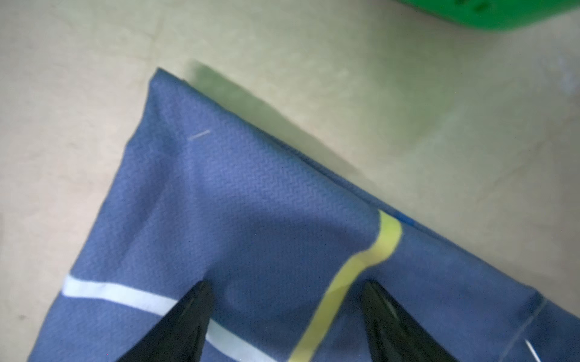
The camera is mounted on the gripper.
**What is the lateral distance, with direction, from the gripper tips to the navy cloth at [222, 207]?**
2.8 cm to the left.

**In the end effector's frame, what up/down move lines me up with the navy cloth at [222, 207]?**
3.9 cm up.

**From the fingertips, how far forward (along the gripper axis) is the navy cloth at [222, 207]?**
1.0 cm.

